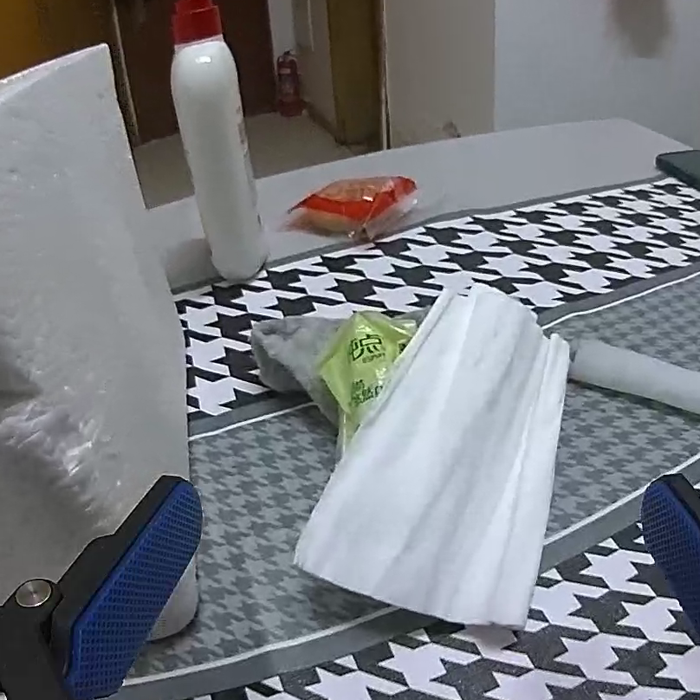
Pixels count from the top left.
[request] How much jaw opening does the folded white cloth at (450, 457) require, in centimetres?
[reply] ~6.7 cm
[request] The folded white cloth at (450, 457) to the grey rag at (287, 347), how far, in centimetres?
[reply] ~9.3 cm
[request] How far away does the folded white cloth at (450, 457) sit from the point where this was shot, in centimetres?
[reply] ~16.5 cm
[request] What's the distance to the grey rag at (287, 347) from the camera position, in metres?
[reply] ~0.223 m
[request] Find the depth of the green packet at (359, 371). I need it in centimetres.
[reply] ~18.6 cm
